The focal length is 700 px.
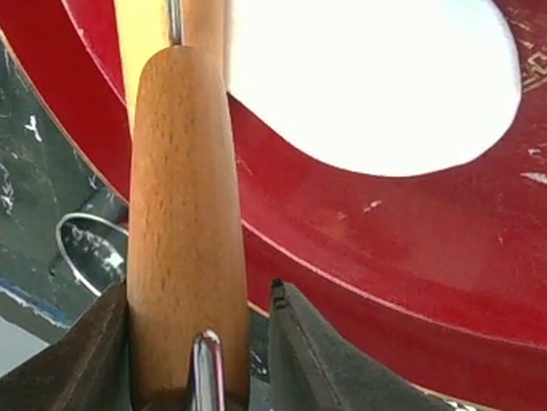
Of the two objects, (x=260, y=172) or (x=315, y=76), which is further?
(x=260, y=172)

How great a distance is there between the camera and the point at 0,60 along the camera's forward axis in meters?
0.298

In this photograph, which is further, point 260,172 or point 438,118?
point 260,172

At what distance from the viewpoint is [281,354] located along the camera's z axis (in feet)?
0.407

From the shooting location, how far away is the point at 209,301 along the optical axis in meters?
0.125

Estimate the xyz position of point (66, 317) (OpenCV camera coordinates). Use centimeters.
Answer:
(-14.5, 7.8, 47.3)

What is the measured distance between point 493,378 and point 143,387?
17.3 cm

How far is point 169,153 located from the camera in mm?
143

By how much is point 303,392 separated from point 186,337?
0.029m

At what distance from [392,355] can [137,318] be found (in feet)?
0.537

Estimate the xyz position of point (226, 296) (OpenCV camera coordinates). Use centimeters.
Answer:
(-0.9, 1.7, 12.7)

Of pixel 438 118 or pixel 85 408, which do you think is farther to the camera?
pixel 438 118

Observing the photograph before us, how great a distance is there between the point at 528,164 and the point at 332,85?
0.060m

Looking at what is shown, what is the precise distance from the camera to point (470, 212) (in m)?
0.226

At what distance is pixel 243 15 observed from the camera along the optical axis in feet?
0.691

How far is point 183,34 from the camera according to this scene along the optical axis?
17.8 centimetres

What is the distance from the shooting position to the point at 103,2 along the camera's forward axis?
0.239m

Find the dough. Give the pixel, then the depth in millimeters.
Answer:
(369, 39), 195 millimeters
